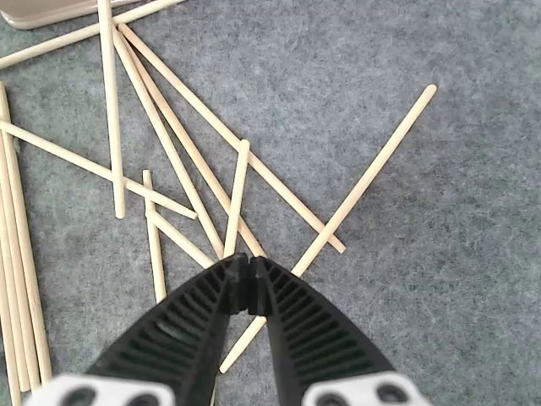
Along the camera's viewing axis, point x=458, y=119 is 213 mm out.
The direct distance between point x=357, y=96 and point x=142, y=112 works out to 128 mm.
Point x=357, y=96 appears at a camera distance of 220 mm.
Point x=392, y=262 lies at a distance from point x=458, y=119 of about 88 mm.
The segment joining point x=89, y=161 and point x=425, y=187 has a length of 195 mm.
Point x=392, y=262 is at a depth of 206 mm.
